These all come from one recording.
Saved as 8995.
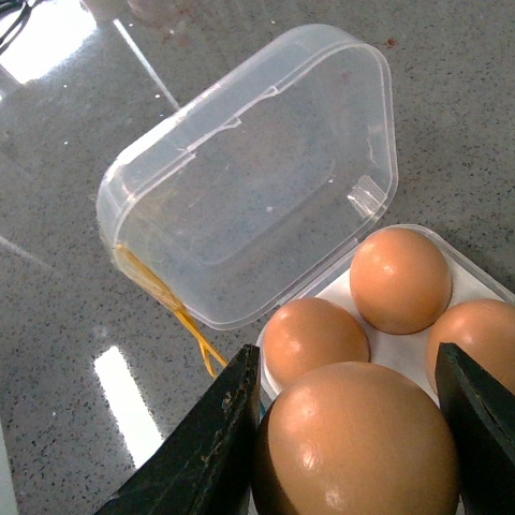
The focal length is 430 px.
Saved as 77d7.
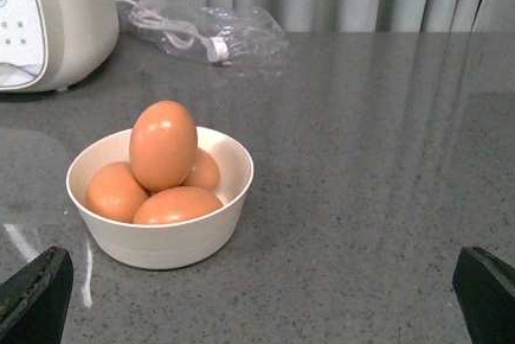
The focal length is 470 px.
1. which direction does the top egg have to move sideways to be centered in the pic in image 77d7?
right
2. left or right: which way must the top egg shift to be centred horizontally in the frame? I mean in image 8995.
left
